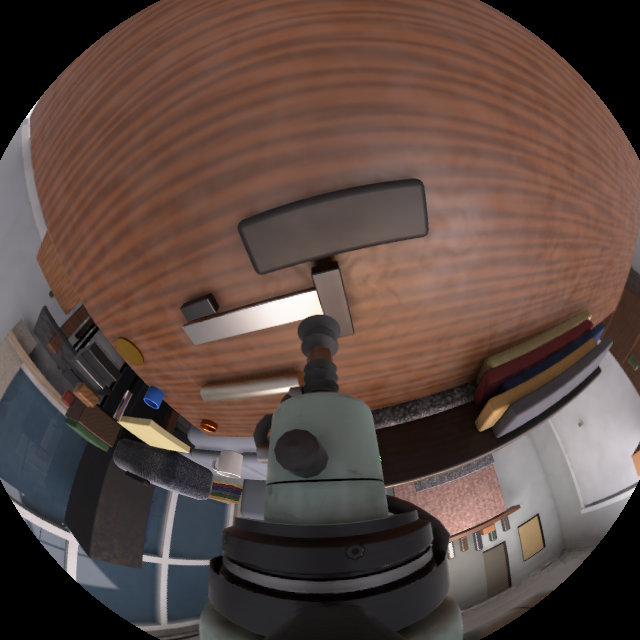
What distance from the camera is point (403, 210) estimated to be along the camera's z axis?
167 mm

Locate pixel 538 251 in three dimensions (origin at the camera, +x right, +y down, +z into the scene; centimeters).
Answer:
(33.1, -10.4, 19.3)

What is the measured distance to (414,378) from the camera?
0.341 m

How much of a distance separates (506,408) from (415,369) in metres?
0.186

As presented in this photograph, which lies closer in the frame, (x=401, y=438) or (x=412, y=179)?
(x=412, y=179)

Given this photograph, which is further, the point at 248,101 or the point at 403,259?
the point at 403,259

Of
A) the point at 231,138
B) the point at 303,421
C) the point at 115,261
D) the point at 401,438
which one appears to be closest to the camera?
the point at 303,421

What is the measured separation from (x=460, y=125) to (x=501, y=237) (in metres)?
0.145

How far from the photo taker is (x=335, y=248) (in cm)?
18.9

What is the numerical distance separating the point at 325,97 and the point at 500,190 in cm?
21.3

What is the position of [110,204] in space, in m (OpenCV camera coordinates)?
(-0.258, -0.142, 0.146)

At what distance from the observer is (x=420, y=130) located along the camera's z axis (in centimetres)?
13.1

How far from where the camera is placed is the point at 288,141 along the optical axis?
142mm

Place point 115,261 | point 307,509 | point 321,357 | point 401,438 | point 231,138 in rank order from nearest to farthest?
point 307,509 → point 321,357 → point 231,138 → point 115,261 → point 401,438

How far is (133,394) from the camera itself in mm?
952

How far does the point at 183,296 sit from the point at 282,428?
0.793 ft

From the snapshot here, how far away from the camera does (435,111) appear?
11.5 cm

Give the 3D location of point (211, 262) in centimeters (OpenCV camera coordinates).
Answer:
(-11.9, -6.3, 21.0)

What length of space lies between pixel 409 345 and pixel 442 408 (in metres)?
0.186

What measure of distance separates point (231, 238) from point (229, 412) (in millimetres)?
359

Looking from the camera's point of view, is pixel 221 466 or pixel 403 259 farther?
pixel 221 466

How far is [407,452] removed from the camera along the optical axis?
315 millimetres

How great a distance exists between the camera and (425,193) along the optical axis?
0.170m
